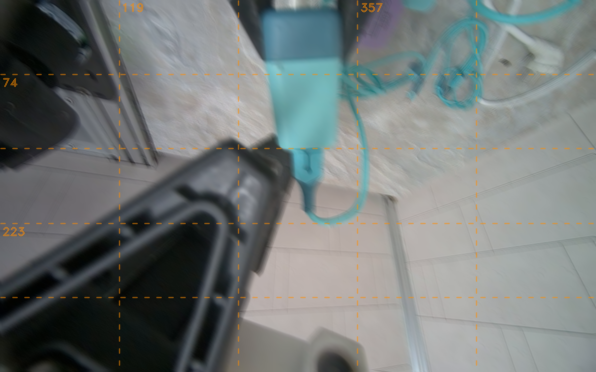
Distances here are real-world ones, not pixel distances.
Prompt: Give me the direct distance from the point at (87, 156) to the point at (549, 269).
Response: 974 millimetres

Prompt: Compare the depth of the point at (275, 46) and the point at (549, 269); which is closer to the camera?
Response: the point at (275, 46)

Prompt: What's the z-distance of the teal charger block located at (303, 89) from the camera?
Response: 75 millimetres

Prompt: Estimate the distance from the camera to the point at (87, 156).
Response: 466 millimetres

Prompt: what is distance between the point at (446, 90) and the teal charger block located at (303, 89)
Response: 328 millimetres

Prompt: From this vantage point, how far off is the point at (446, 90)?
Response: 312 millimetres

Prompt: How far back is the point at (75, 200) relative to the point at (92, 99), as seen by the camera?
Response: 102 millimetres

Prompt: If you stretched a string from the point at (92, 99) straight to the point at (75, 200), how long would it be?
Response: 237 millimetres

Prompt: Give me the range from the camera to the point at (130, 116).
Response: 363 millimetres

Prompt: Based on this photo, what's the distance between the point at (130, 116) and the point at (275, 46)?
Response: 422 millimetres

